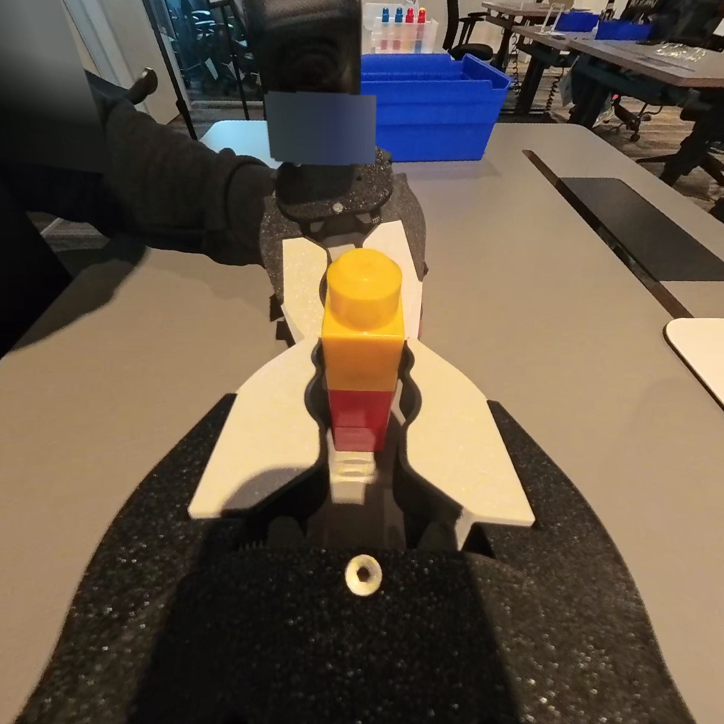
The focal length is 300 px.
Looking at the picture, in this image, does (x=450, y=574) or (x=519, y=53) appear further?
(x=519, y=53)

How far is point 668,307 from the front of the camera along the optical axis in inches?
11.54

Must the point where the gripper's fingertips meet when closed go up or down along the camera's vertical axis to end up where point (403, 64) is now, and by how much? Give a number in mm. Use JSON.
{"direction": "up", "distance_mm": 529}

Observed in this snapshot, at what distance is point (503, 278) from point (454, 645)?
0.333 metres

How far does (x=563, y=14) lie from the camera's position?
97.18 inches

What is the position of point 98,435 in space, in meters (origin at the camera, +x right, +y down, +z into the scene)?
(-0.178, 0.050, 0.206)

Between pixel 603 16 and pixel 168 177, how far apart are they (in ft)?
11.745

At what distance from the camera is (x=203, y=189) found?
0.941 ft

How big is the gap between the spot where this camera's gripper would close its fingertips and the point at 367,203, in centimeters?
9.1

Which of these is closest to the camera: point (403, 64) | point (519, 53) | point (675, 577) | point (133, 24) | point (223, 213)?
point (675, 577)

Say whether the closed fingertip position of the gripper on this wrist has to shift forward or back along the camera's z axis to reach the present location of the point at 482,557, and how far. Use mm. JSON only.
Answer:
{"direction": "back", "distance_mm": 92}

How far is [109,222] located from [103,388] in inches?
8.21

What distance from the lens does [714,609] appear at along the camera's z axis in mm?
154

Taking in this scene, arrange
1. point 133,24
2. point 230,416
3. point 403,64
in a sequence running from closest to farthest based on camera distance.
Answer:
point 230,416, point 403,64, point 133,24

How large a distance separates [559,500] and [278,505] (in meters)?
0.060

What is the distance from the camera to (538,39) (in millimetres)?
2452

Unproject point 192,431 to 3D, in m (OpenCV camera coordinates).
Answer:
(-0.044, 0.018, 0.078)

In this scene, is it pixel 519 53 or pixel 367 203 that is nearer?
pixel 367 203

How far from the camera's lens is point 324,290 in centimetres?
17.7

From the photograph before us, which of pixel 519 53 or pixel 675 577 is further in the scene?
pixel 519 53

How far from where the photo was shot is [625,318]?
0.283m

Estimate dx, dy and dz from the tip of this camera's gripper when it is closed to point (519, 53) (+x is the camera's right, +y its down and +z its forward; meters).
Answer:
(1.985, -3.870, 3.676)

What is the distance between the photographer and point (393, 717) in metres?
0.036

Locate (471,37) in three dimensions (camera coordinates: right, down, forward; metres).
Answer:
(1.414, -4.174, 3.907)

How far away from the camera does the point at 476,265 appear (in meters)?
0.331

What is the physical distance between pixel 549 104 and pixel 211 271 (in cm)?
342.6

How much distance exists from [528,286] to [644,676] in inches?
12.69
